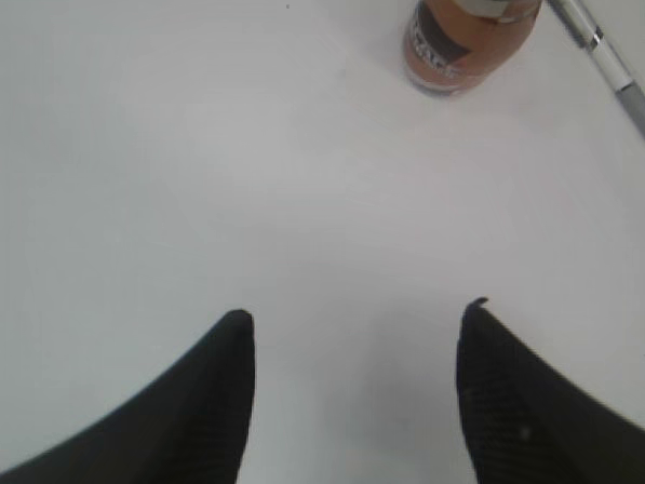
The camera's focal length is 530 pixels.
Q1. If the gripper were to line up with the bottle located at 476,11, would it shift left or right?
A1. right

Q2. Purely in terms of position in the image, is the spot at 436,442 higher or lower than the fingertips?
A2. lower

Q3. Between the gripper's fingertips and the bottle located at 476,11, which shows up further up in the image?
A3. the bottle located at 476,11

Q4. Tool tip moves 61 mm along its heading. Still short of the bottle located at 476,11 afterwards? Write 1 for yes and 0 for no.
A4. 1

